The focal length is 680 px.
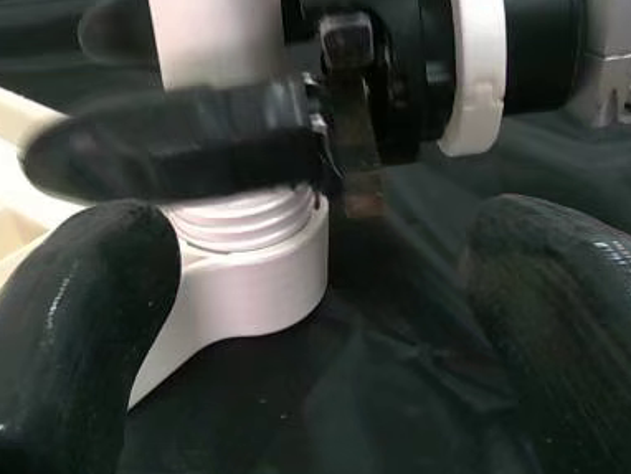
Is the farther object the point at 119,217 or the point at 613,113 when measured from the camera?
the point at 613,113

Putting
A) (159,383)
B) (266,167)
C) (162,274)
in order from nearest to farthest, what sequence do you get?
(162,274), (266,167), (159,383)

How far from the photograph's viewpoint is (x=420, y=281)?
22.6 cm

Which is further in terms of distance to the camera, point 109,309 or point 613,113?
point 613,113

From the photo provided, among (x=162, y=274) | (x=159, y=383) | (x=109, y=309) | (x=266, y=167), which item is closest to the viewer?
(x=109, y=309)

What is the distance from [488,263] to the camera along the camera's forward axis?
94 millimetres

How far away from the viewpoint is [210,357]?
204 mm

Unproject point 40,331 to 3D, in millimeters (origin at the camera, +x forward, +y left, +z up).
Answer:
(64, 27, -9)

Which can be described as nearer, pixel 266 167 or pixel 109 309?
pixel 109 309

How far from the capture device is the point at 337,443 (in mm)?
180

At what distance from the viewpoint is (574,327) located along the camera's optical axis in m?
0.07

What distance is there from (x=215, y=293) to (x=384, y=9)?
0.304 feet

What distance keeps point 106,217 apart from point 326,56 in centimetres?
8.4

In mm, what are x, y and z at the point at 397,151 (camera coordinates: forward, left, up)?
(176, -21, 22)

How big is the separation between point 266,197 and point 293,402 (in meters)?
0.06

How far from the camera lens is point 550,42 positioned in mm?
161

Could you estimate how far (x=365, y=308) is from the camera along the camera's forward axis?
0.22 m

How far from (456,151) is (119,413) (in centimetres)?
12.1

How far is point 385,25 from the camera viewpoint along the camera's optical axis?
152 millimetres

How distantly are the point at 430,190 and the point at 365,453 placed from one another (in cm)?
12.1

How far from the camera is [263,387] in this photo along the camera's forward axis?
195mm

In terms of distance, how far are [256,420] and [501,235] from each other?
11.6 cm

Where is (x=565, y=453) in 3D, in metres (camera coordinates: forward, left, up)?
(0.077, -0.027, -0.023)
